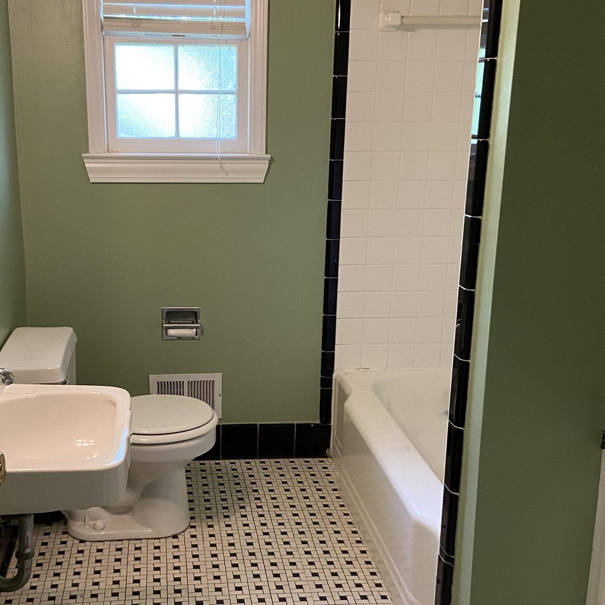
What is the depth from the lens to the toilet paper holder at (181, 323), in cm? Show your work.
Opposite edges: (162, 323), (200, 323)
True size across the line of sight ≈ 15.3 cm
Size in pixels = 200 - 162 = 38 px
Focal length ≈ 800 px
Distance from the camera = focal length · true size / size in pixels = 800 · 15.3 / 38 = 322.1 cm
